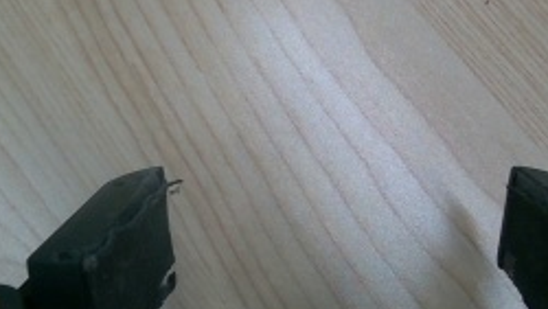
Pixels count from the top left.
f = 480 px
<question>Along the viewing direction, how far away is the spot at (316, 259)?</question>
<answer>Somewhere near 4.8 in.</answer>
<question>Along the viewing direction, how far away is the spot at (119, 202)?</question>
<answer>Somewhere near 3.2 in.</answer>
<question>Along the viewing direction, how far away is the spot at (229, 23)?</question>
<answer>Somewhere near 5.6 in.</answer>
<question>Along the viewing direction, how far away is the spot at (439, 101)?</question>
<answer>Somewhere near 5.1 in.</answer>
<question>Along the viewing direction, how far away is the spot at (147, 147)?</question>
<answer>Somewhere near 5.2 in.</answer>
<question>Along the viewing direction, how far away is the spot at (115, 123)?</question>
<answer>Somewhere near 5.3 in.</answer>
